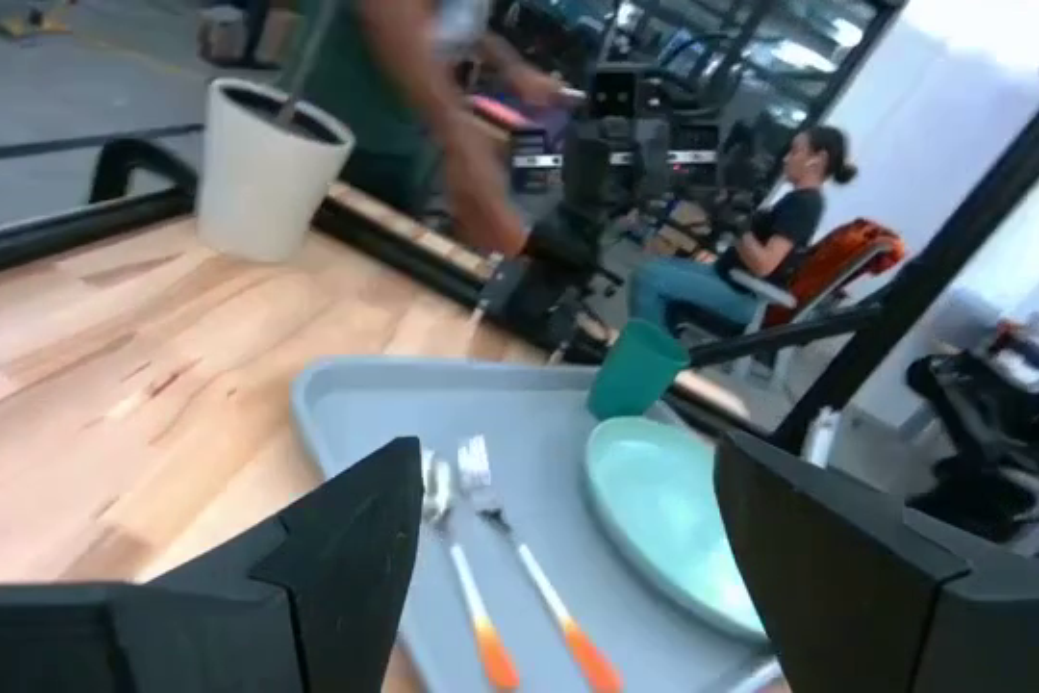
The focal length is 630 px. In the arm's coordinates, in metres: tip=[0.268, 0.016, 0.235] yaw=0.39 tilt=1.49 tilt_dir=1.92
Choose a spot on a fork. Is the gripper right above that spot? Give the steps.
Fork: at (472, 453)
Where the gripper would land: below the image
Error right in the image ~ 0.070 m
Error up in the image ~ 0.346 m
Image right, in the arm's axes = (cos(yaw), sin(yaw)) = (cos(0.39), sin(0.39)) = (0.925, 0.380)
Image up, in the arm's axes = (-sin(yaw), cos(yaw)) = (-0.380, 0.925)
Move = error right * image right + error up * image up = 0.070 * (0.925, 0.380) + 0.346 * (-0.380, 0.925) = (-0.067, 0.347) m
Goal = tip + move = (0.268, 0.016) + (-0.067, 0.347) = (0.201, 0.363) m
Length of the move = sqrt((-0.067)**2 + 0.347**2) = 0.353 m
Lined up (within 0.02 m)? 0.353 >= 0.02, so no
